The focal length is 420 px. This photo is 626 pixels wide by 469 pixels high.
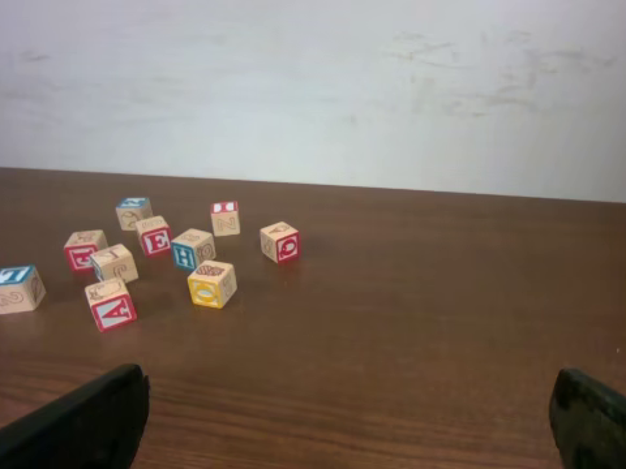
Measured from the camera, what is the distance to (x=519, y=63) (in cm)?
50.0

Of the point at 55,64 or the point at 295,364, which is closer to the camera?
the point at 295,364

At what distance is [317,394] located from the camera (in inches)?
12.06

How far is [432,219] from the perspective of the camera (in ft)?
1.750

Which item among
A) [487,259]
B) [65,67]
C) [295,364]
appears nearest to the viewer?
[295,364]

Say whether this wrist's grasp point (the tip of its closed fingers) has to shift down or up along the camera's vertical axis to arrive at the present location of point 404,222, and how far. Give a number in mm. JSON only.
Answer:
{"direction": "up", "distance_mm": 50}

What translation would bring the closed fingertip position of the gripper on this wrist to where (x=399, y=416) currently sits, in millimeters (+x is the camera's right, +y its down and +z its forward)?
(52, 90, 191)

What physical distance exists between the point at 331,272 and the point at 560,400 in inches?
13.89

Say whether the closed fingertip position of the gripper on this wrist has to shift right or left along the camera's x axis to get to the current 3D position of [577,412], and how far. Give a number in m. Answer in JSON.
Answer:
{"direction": "right", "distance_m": 0.045}

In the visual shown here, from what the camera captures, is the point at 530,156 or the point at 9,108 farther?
the point at 9,108

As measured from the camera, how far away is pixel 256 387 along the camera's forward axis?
31.5cm

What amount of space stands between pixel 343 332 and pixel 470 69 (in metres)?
0.372

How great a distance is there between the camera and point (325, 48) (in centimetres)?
54.2

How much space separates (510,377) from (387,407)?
0.099 m

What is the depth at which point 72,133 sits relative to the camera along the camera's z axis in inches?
27.05

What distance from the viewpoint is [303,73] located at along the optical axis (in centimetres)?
56.5

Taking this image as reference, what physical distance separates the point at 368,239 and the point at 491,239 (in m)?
0.146

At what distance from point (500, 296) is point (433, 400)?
14.8 centimetres

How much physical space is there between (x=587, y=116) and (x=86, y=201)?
2.243ft

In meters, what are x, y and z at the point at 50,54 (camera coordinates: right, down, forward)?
(-0.372, -0.257, 0.627)

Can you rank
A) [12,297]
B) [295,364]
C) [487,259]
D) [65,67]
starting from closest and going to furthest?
[295,364] < [12,297] < [487,259] < [65,67]

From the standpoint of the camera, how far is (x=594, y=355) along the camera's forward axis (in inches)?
12.67

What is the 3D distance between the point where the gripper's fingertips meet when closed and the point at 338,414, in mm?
215

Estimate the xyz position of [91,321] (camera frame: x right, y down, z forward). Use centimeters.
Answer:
(-19.4, 7.7, 38.9)

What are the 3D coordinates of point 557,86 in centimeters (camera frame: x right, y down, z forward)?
(30.7, -18.6, 50.3)

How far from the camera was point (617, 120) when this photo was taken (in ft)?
1.663

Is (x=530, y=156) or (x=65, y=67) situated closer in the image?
(x=530, y=156)
